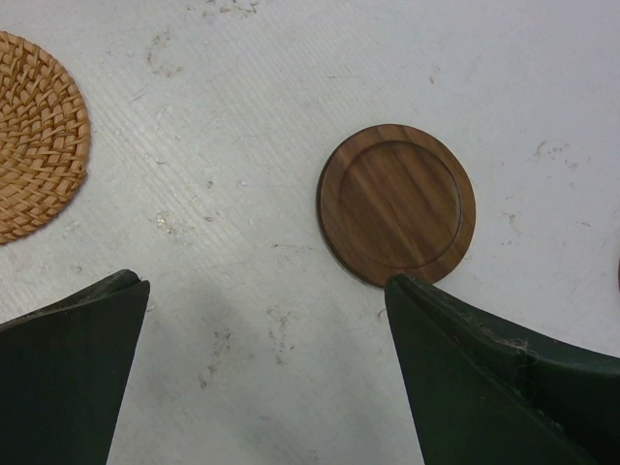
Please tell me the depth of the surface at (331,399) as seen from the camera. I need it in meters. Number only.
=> 0.210
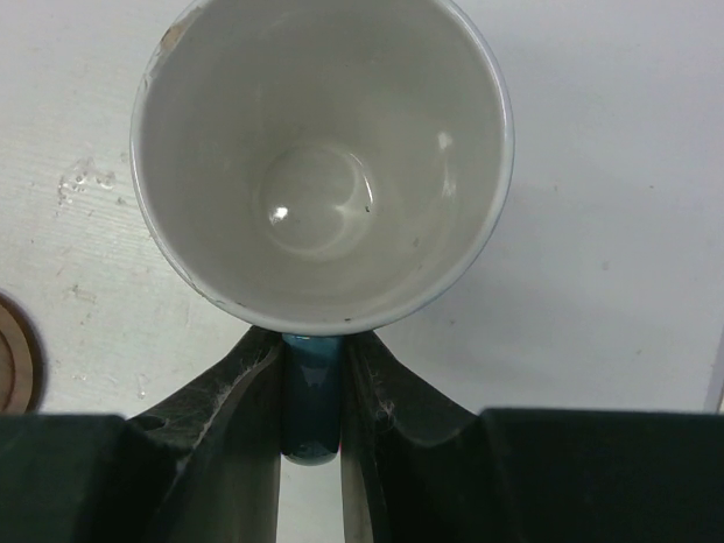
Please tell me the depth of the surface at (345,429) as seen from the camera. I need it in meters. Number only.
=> 0.123
